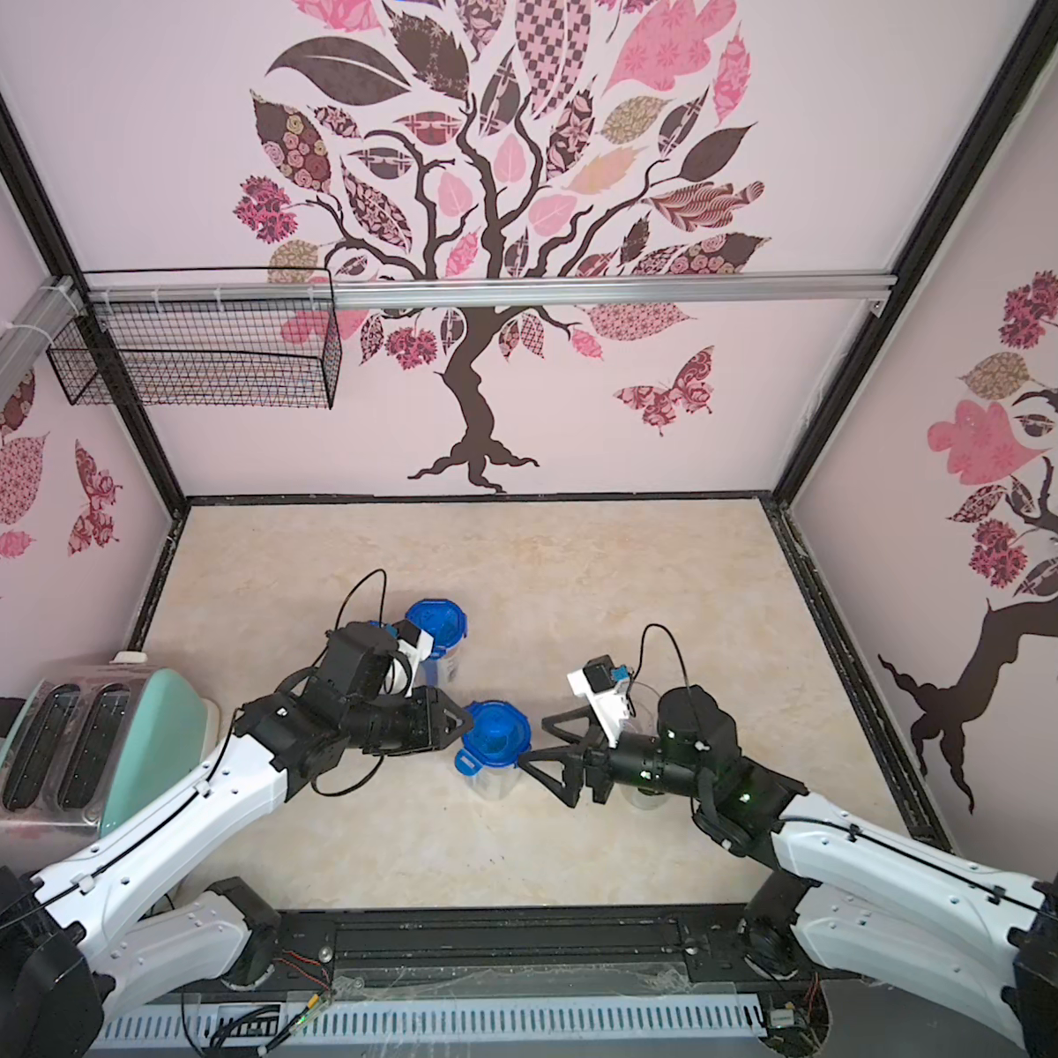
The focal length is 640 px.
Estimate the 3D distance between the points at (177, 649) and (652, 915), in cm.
79.0
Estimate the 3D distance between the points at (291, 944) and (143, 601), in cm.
65.8
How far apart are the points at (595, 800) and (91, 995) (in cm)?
47.4
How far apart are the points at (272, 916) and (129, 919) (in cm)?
25.6
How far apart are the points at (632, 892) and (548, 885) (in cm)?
10.5
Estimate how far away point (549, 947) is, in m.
0.770
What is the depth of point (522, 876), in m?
0.813
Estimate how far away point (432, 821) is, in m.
0.853
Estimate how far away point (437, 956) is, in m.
0.763
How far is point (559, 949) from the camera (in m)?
0.768
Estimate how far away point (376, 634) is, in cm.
63.9
